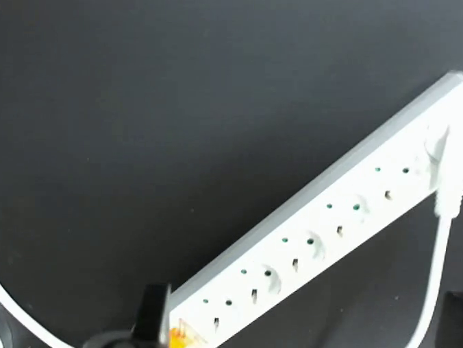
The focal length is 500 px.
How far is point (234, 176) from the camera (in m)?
0.385
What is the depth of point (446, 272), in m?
0.405
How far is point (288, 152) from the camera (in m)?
0.373
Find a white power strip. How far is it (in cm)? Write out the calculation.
Location: (379, 179)
Edge pixels: (300, 190), (346, 253)
Apparent size = √((346 − 300)² + (253 − 190)²) = 78 px
Real size ≈ 5.8 cm
Depth = focal length × real size ÷ apparent size = 500 × 5.8 ÷ 78 = 37.2 cm
